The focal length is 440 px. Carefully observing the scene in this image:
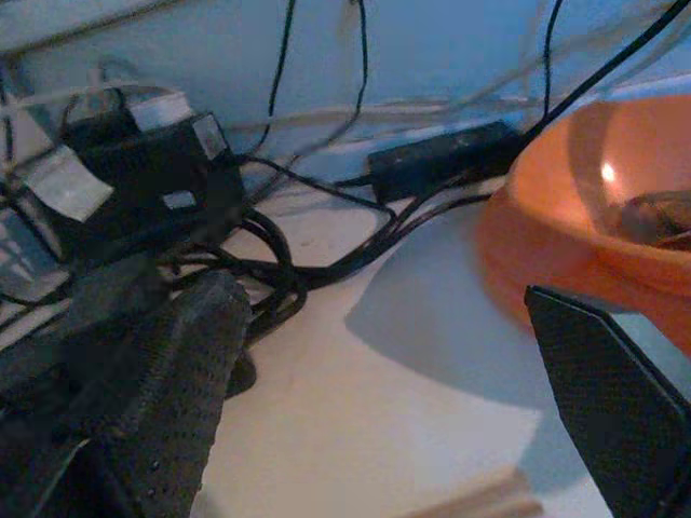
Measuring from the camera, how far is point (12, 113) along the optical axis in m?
0.405

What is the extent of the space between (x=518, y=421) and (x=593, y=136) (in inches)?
7.70

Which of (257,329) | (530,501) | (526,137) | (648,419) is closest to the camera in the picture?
(648,419)

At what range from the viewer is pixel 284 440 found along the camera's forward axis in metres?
0.210

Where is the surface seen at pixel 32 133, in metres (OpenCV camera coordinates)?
(-0.299, -0.123, 0.410)

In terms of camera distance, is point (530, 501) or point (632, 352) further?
point (530, 501)

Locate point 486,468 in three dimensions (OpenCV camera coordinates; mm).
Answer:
(54, 82, 174)

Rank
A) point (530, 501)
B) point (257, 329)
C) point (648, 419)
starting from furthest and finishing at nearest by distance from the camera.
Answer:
point (257, 329) > point (530, 501) > point (648, 419)

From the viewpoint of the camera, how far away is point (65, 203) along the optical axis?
13.44 inches

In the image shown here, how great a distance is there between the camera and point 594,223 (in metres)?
0.264

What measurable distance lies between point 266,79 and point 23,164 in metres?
0.216

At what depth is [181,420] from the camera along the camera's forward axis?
7.2 centimetres

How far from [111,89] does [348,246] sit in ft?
0.978

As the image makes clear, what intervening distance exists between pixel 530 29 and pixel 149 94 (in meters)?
0.359

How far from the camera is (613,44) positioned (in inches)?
13.64

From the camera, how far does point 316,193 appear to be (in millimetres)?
438

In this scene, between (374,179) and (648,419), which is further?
(374,179)

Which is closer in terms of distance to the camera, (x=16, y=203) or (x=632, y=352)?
(x=632, y=352)

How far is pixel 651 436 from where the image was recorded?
0.063m

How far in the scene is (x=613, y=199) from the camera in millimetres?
271

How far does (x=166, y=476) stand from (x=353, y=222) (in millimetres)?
320

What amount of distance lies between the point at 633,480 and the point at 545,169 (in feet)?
0.758

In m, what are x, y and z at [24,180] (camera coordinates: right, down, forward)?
(-0.242, -0.061, 0.323)
